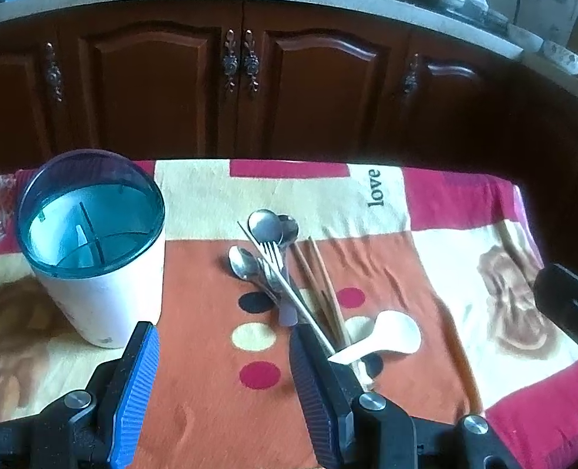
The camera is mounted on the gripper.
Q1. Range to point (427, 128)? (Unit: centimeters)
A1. 92.8 centimetres

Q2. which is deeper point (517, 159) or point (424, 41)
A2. Point (517, 159)

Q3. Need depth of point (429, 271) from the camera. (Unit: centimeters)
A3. 43.7 centimetres

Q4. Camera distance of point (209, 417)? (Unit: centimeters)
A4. 26.1 centimetres

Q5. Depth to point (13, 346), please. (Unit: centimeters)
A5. 26.1 centimetres

